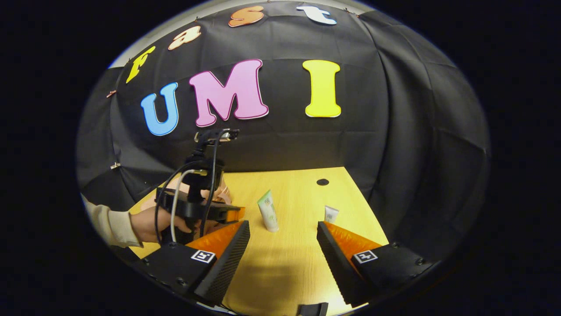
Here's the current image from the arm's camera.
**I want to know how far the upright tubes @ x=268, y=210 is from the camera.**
32.9cm

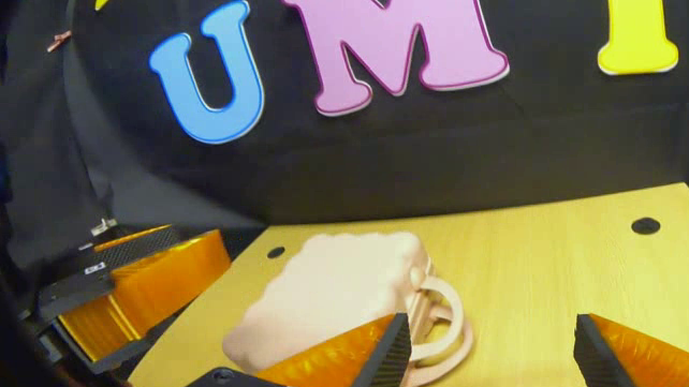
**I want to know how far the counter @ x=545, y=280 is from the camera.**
46.1cm

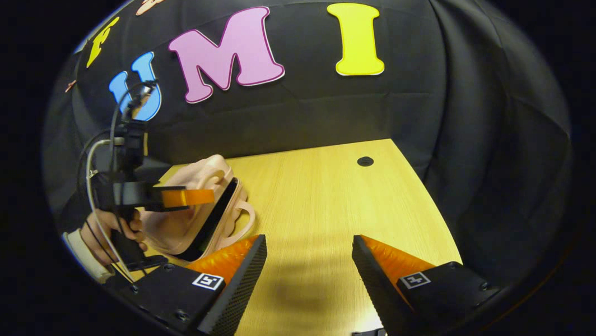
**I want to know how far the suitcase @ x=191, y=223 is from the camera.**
28.8cm

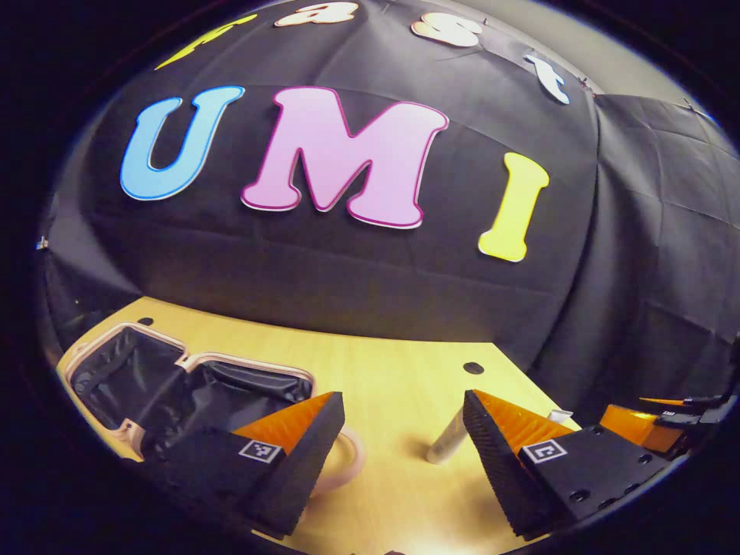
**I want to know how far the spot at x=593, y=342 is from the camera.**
49.5cm

